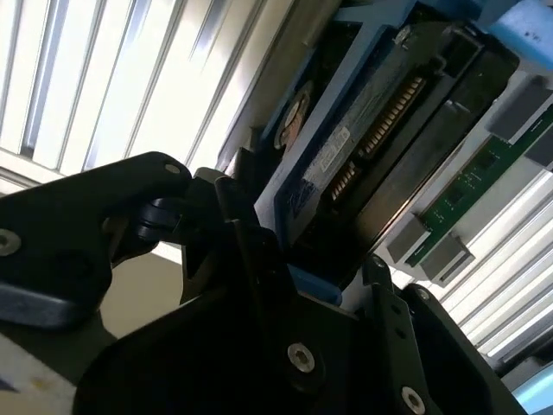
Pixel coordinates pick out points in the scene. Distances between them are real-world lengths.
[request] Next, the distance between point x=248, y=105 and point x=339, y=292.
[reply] About 14.5 centimeters.
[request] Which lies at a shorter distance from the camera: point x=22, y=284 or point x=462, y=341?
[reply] Point x=22, y=284.
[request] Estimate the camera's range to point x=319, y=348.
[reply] About 7.0 centimeters.
